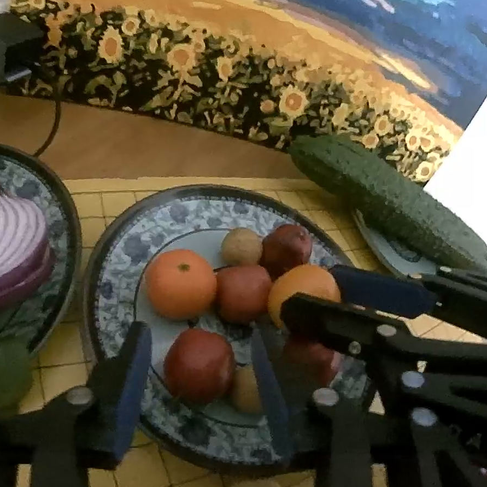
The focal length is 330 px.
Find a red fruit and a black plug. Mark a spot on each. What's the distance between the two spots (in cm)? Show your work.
Red fruit: at (199, 363), depth ≈ 13.1 cm
Black plug: at (4, 42), depth ≈ 18.3 cm
Offset across the image ≈ 24.4 cm
Depth offset = 18.3 − 13.1 = 5.2 cm
Total distance = √(offset across the image² + depth offset²) = √(24.4² + 5.2²) = 24.9 cm
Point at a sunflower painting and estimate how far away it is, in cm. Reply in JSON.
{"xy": [268, 10], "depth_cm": 22.3}
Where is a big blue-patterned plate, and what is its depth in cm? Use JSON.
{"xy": [217, 436], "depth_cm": 13.3}
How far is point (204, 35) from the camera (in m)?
0.243
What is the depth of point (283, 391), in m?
0.078
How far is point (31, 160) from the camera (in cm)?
19.1
